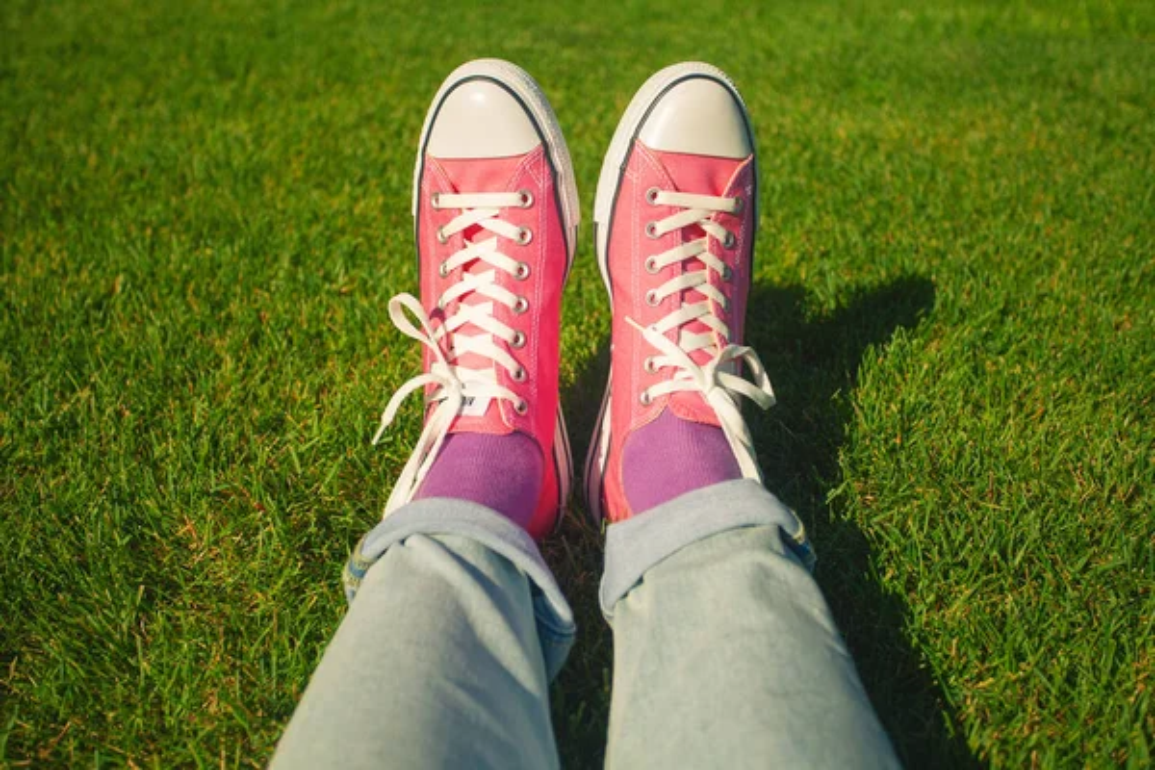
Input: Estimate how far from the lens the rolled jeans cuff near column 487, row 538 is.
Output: Relative to the camera, the rolled jeans cuff near column 487, row 538 sits at a depth of 48.9 centimetres.
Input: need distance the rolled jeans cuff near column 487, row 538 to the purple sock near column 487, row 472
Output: distance from the rolled jeans cuff near column 487, row 538 to the purple sock near column 487, row 472 is roughly 8.8 centimetres
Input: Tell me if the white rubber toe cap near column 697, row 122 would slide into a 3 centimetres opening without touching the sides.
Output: No
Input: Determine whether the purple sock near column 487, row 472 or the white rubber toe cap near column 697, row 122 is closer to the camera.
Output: Out of the purple sock near column 487, row 472 and the white rubber toe cap near column 697, row 122, closest to the camera is the purple sock.
